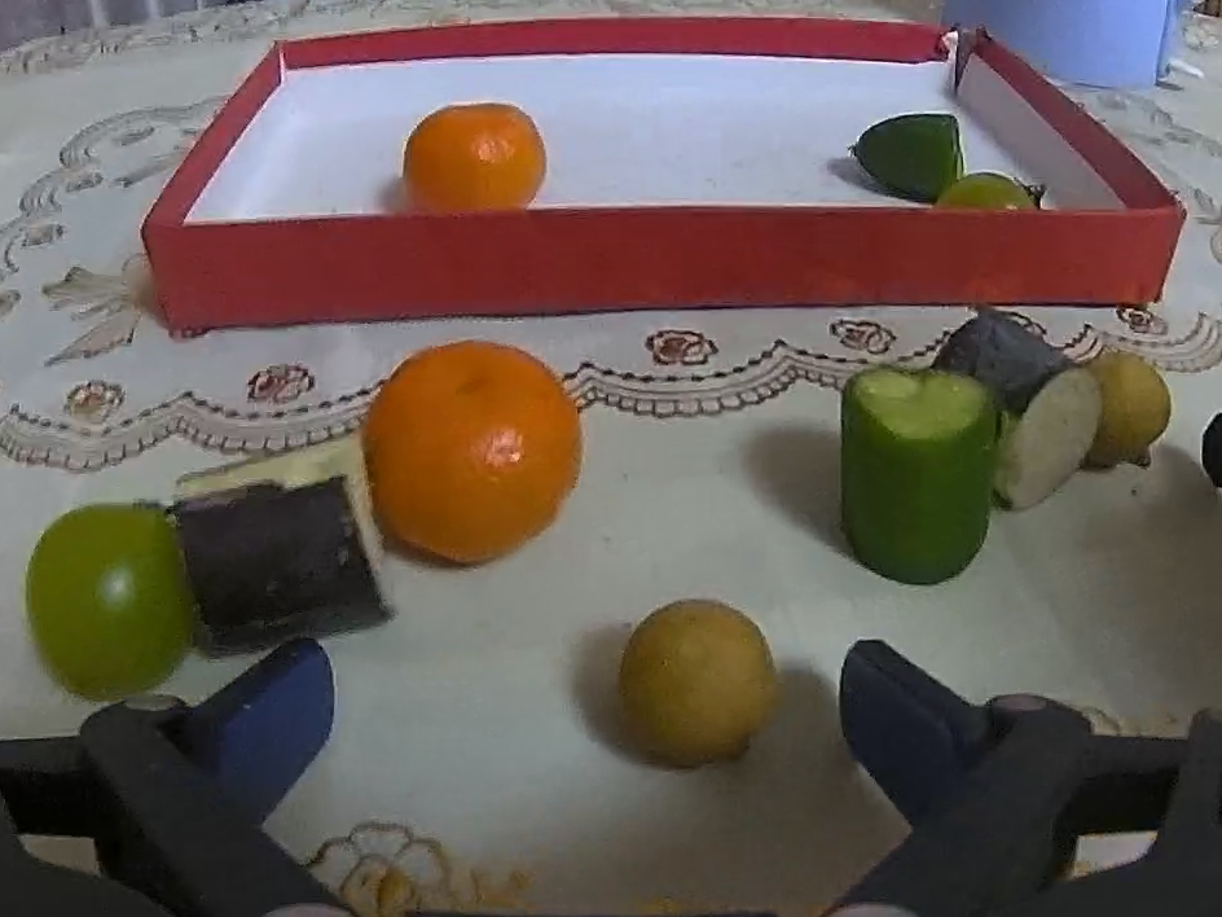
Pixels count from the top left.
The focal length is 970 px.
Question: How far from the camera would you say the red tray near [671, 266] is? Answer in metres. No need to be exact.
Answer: Around 0.25 metres.

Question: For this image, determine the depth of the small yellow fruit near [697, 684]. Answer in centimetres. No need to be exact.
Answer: Close to 14 centimetres.

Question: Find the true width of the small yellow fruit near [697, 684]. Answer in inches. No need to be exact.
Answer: My estimate is 1 inch.

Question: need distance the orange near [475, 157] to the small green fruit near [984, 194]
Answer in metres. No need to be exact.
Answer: Best guess: 0.15 metres.

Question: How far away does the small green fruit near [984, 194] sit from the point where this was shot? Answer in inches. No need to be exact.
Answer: 10 inches from the camera.

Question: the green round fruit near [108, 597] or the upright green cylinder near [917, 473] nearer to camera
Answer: The green round fruit sits closer.

